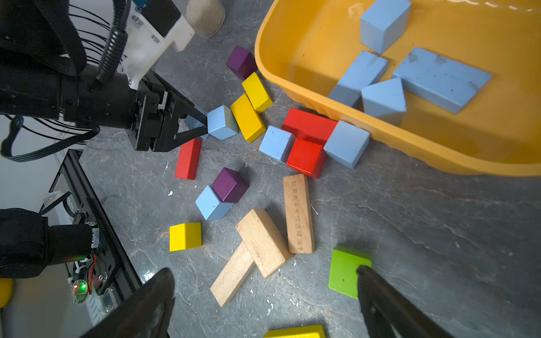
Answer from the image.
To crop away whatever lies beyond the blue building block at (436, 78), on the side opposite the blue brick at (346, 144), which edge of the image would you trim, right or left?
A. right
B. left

A

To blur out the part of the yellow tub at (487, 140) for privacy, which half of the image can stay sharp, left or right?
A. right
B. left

B

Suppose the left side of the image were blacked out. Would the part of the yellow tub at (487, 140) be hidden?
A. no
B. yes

A

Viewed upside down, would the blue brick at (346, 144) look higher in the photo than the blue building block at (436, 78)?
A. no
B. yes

B

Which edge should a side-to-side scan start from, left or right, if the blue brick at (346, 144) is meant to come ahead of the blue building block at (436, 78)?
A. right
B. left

B

